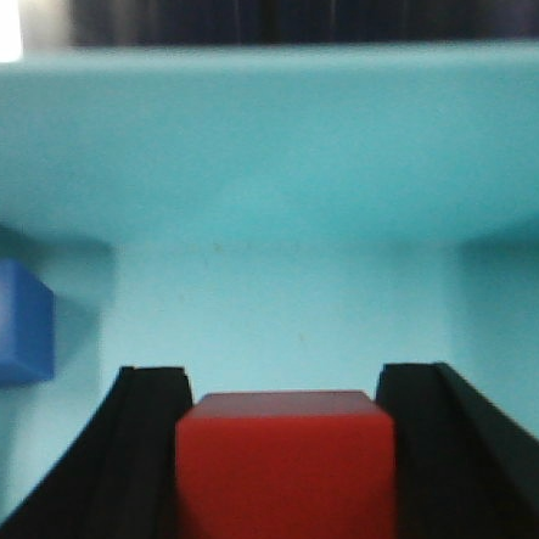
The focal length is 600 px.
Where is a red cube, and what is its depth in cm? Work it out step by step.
Location: (282, 470)
Opposite edges: (177, 473), (394, 473)
Size in the image = 394 - 177 = 217 px
Real size ~ 3.1 cm
Distance from the camera = focal length * real size / size in the image = 600 * 3.1 / 217 = 8.6 cm
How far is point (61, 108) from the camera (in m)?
0.17
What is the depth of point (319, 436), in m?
0.09
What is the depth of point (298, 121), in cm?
17.6
